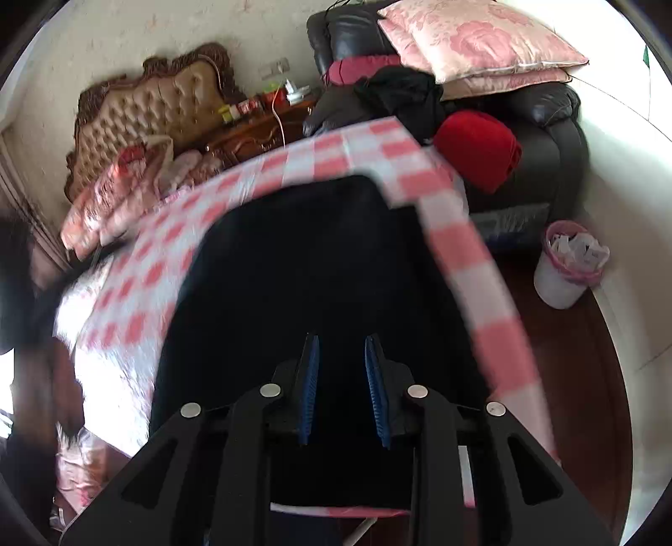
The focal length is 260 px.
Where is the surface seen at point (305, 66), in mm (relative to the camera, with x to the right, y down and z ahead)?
(-177, -1167, 1066)

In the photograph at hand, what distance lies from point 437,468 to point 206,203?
1.787 ft

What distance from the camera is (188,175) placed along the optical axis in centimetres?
118.4

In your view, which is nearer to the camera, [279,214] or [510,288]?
[279,214]

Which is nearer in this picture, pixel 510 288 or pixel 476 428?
pixel 476 428

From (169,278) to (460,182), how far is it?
0.65 m

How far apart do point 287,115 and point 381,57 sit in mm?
465

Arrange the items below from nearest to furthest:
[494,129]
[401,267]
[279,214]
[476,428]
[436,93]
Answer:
[476,428]
[401,267]
[279,214]
[494,129]
[436,93]

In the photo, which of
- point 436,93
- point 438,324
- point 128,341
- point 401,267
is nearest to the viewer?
point 438,324

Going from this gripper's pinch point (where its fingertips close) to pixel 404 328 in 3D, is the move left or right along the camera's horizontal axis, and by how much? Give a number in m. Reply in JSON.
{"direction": "right", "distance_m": 0.039}

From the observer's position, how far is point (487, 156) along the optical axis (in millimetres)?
464

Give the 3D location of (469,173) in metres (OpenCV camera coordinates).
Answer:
(0.311, -0.248, 0.521)

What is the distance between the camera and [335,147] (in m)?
0.42

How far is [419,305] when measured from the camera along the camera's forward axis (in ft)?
0.53

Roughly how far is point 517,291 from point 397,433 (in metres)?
0.92

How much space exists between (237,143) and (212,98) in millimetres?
500

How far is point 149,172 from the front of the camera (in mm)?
1056

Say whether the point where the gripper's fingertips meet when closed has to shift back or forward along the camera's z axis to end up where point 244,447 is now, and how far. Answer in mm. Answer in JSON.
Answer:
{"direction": "back", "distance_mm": 78}

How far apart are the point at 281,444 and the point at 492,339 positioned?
159 millimetres

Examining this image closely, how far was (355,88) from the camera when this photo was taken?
2.184 ft

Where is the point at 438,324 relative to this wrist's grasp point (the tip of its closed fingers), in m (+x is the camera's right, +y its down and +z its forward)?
(0.063, -0.008, 0.025)

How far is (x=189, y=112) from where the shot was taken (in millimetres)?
1140

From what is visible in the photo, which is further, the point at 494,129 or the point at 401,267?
the point at 494,129

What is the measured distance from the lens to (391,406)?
7.1 centimetres

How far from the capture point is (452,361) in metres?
0.14

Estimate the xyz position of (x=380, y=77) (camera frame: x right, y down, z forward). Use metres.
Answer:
(0.123, -0.586, 0.583)

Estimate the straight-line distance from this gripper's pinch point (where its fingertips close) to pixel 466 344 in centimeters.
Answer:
8.1
